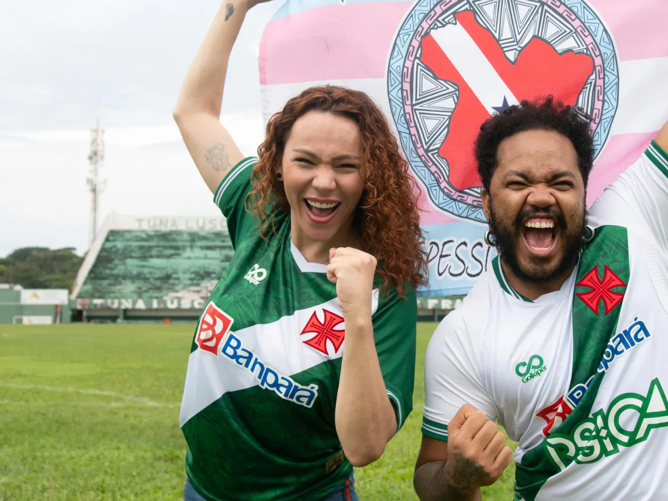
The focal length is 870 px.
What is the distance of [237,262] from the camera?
277 centimetres

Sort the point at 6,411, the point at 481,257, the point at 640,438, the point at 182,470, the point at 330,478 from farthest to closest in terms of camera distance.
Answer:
the point at 6,411, the point at 182,470, the point at 481,257, the point at 330,478, the point at 640,438

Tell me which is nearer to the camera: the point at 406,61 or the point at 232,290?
the point at 232,290

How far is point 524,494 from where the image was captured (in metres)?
2.51

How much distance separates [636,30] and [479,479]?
2.03 m

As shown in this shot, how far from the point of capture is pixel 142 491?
282 inches

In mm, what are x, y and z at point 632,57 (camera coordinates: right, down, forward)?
(1202, -779, 3369)

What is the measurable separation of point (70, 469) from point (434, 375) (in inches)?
249

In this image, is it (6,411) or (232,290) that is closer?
(232,290)

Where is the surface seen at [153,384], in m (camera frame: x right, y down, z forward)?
(-3.13, 2.34, 15.92)

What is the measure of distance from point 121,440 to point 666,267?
8.18m

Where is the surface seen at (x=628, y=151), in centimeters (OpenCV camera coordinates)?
(117, -39, 332)

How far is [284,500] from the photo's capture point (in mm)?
2587

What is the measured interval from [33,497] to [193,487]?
15.7ft

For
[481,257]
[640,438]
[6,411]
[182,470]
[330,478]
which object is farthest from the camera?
[6,411]

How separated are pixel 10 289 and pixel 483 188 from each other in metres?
78.2

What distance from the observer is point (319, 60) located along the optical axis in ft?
12.4

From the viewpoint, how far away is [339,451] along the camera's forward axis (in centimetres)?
267

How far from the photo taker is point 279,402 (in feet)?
8.17

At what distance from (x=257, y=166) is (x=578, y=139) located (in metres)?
1.05

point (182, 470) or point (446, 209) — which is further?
point (182, 470)

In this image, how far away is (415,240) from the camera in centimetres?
271

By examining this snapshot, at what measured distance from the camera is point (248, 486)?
2597 millimetres
